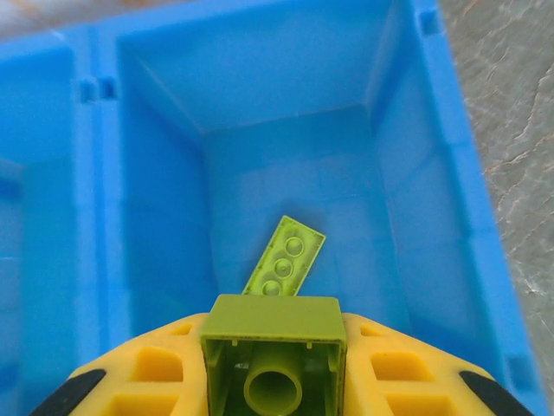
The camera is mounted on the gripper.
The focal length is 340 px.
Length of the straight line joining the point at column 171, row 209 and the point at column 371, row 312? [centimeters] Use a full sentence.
A straight line from the point at column 171, row 209 to the point at column 371, row 312 would be 14.3 cm long.

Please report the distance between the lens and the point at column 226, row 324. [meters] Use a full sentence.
From where the picture was taken, the point at column 226, row 324 is about 0.073 m away.

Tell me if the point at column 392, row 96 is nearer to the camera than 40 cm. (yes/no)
Yes.

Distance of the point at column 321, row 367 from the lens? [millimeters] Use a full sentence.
The point at column 321, row 367 has a depth from the camera of 75 mm.

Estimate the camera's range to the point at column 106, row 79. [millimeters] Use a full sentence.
The point at column 106, row 79 sits 151 mm from the camera.

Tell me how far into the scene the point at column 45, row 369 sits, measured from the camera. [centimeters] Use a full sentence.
The point at column 45, row 369 is at a depth of 24.0 cm.

